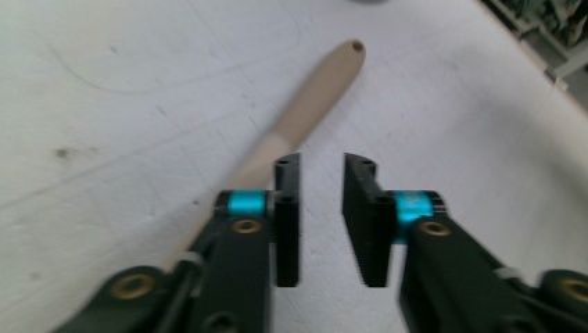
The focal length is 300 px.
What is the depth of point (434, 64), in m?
0.27
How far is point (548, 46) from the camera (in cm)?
281.4
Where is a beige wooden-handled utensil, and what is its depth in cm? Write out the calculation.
Location: (329, 81)
Endpoints: (284, 111), (309, 131)
Size in pixels = sqrt((309 - 284)^2 + (131 - 111)^2) = 32 px
Real size: about 1.8 cm
Distance from the camera = focal length * real size / size in pixels = 300 * 1.8 / 32 = 16.9 cm
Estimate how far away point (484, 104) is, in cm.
27.6
